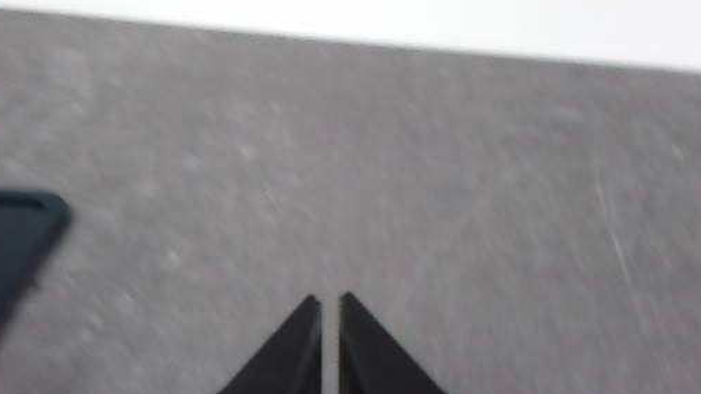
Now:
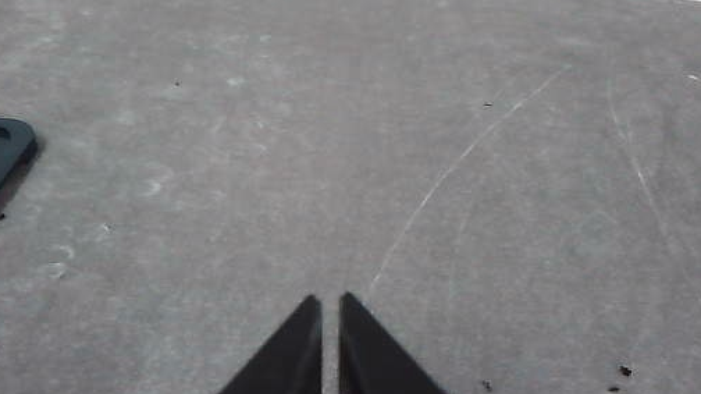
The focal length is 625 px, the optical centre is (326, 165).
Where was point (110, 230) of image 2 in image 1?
[133, 300]
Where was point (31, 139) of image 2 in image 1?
[62, 211]
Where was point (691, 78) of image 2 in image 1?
[676, 152]
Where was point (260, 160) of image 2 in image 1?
[269, 232]
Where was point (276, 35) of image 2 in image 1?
[286, 104]
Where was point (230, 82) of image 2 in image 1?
[244, 153]
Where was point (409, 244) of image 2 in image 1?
[402, 317]
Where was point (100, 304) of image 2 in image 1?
[124, 372]
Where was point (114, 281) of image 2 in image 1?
[136, 350]
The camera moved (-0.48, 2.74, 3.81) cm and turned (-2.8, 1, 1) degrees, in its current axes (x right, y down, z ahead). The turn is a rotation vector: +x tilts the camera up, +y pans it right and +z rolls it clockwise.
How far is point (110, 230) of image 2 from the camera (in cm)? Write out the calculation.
Match in image 1: (133, 300)
Lens distortion: small
With the camera's turn undone = (133, 300) rotated by (2.8, -1, -1) degrees = (125, 272)
Parallax in y = 272 - 230 = 42 px
Pixels from centre = 272 - 165 = 107 px
Depth = (focal length × move down - pixels from centre × move ahead) / parallax = (625 × 2.74 - 107 × 3.81) / 42 = (1712.5 - 407.67) / 42 = 1304.83 / 42 = 31.1 cm
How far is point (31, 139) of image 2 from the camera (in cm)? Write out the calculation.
Match in image 1: (62, 211)
Lens distortion: small
With the camera's turn undone = (62, 211) rotated by (2.8, -1, -1) degrees = (50, 185)
Parallax in y = 185 - 139 = 46 px
Pixels from centre = 185 - 165 = 20 px
Depth = (focal length × move down - pixels from centre × move ahead) / parallax = (625 × 2.74 - 20 × 3.81) / 46 = (1712.5 - 76.2) / 46 = 1636.3 / 46 = 35.6 cm
